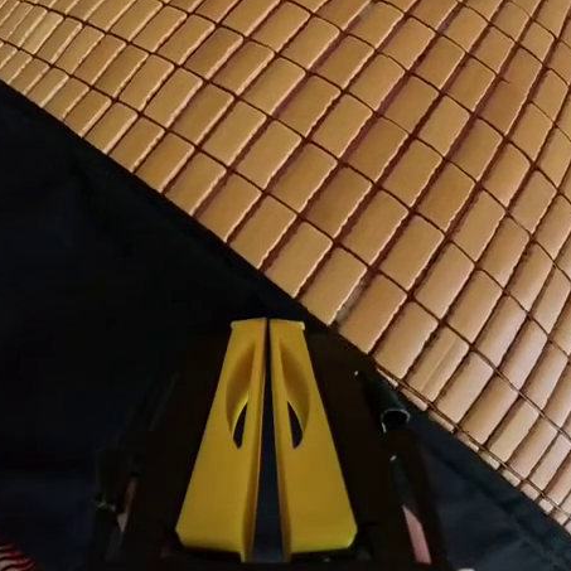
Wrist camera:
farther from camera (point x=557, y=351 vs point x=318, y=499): point x=557, y=351
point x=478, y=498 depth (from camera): 0.172 m
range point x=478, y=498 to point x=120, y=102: 0.317 m
